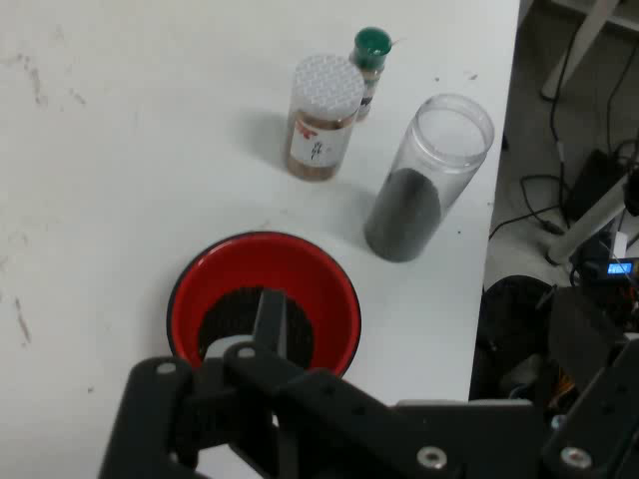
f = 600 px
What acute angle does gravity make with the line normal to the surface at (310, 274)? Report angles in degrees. approximately 70°
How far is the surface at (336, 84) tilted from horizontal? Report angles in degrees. approximately 2°
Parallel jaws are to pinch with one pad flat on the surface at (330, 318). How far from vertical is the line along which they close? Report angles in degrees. approximately 66°
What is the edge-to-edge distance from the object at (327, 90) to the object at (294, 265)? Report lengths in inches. approximately 3.8 inches
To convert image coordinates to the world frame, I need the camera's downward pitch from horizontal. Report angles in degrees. approximately 61°
